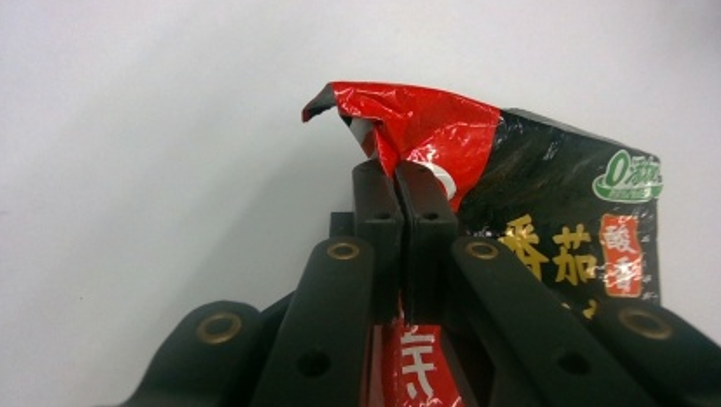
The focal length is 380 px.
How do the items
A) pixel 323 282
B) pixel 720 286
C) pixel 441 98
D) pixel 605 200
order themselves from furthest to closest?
pixel 720 286, pixel 605 200, pixel 441 98, pixel 323 282

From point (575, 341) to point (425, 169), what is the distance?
6.5cm

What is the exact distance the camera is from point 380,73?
0.174 m

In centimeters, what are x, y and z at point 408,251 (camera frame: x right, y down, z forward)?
(1.1, 1.1, 8.5)

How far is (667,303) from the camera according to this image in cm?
17.7

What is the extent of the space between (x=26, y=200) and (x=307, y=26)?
0.422 ft

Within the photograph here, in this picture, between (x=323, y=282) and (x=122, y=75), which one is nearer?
(x=323, y=282)

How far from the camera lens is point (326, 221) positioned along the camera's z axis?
0.501 feet

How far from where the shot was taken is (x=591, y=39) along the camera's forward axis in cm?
20.6

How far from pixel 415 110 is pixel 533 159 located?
4.5 centimetres

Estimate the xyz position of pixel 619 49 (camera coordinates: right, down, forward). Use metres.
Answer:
(0.145, -0.086, 0.209)

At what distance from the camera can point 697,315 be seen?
0.179m

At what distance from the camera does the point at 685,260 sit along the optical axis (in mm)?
185

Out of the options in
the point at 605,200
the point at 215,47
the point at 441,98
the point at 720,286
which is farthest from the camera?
the point at 720,286

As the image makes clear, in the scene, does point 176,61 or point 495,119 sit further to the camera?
point 176,61

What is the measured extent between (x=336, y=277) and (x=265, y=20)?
143mm

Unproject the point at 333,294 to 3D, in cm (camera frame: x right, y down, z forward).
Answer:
(-0.5, 1.6, 6.5)

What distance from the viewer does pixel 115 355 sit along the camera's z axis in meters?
0.127

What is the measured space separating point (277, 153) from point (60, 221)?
8.0cm

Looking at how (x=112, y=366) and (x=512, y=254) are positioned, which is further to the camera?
(x=112, y=366)

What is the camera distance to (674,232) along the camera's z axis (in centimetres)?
18.8

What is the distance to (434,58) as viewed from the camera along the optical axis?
0.596 ft

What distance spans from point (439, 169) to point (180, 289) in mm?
101
